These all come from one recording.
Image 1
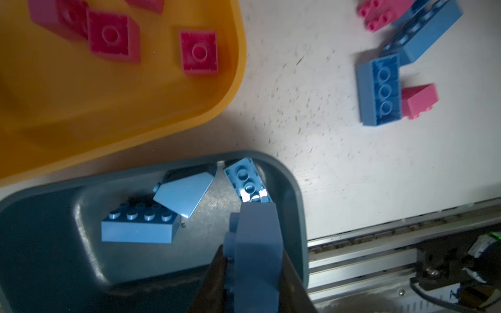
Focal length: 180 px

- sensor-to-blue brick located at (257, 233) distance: 74 millimeters
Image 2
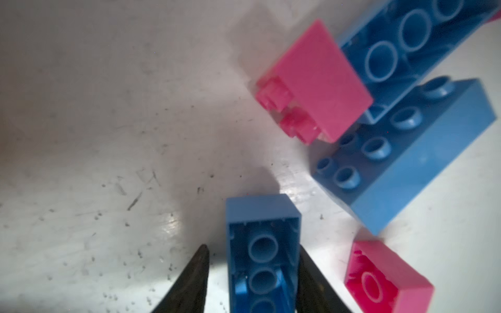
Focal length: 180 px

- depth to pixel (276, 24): 78 millimeters
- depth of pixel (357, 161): 75 millimeters
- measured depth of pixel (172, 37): 74 millimeters
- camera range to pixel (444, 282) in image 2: 130 millimeters
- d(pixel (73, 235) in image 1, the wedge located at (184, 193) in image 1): 134 millimeters
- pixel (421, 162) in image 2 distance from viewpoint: 67 millimeters
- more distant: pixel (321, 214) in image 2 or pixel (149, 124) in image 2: pixel (321, 214) in image 2
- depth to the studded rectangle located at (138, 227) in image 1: 167 millimeters
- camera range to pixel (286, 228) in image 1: 183 millimeters
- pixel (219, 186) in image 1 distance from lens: 202 millimeters
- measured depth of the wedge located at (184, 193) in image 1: 166 millimeters
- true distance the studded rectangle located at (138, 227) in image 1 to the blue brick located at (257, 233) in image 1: 147 millimeters
